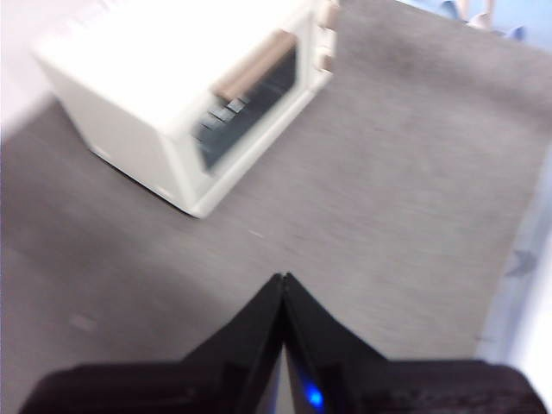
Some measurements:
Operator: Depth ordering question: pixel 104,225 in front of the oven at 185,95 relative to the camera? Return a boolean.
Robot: False
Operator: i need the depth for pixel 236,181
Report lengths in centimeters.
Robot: It's 59.9 cm away.
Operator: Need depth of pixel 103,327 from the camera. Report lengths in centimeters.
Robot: 48.6 cm from the camera.
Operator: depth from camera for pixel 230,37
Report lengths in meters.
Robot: Pixel 230,37 sits about 0.463 m away.
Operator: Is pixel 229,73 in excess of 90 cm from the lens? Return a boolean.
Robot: False
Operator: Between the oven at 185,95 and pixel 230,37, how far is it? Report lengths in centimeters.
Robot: ~10.5 cm
